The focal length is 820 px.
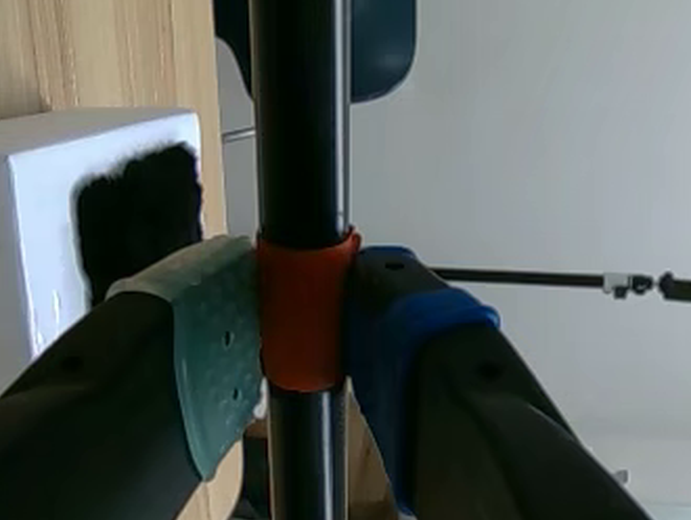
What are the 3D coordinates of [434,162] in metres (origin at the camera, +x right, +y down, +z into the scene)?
(0.180, -0.196, 1.646)

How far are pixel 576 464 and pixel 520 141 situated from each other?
1561 mm

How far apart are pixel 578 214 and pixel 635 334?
358 mm

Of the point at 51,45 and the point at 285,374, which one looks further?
the point at 51,45

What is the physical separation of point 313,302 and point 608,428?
6.729ft

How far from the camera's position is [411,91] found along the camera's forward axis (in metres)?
1.561

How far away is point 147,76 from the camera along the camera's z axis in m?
0.533

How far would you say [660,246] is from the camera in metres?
1.670

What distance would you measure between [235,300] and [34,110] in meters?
0.342

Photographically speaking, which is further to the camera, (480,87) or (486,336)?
(480,87)

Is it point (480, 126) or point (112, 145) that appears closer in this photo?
point (112, 145)

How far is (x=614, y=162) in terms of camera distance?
5.157 ft

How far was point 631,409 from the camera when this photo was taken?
197.2 cm

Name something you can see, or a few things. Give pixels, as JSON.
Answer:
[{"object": "orange-red band", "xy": [302, 317]}]

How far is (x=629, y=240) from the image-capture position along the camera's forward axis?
167.3 centimetres

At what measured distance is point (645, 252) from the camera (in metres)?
1.684

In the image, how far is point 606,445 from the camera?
204.7cm

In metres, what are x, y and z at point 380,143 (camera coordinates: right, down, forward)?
(0.070, -0.233, 1.641)
